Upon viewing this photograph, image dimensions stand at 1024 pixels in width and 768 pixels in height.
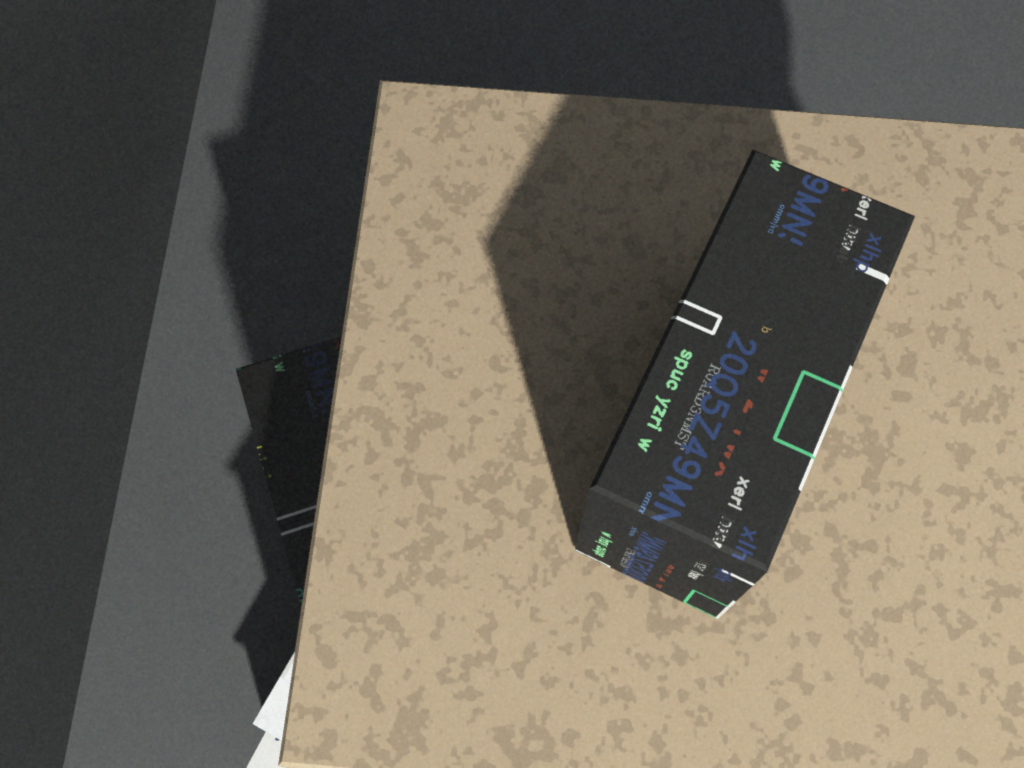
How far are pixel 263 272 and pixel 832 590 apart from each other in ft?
0.765

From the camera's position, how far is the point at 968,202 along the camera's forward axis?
0.247 m

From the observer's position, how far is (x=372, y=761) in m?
0.208

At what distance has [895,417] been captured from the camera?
0.756ft

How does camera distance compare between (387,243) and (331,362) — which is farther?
(331,362)

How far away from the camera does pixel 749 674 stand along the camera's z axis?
0.699 feet

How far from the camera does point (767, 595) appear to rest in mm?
218

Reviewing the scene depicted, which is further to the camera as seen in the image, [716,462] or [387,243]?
[387,243]

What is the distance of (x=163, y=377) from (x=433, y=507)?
0.180m

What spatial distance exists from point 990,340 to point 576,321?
0.084 m

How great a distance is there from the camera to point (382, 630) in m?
0.216

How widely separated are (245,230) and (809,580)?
243mm

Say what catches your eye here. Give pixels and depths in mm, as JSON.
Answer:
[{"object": "box", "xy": [742, 386], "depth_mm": 183}]

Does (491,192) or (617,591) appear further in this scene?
(491,192)

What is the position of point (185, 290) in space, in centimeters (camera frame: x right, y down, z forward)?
(-10.8, -3.1, 38.4)

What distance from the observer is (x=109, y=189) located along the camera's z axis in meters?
0.336

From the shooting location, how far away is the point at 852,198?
19.5cm

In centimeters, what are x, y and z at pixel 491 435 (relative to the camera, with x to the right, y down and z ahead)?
(-0.4, 1.0, 22.9)
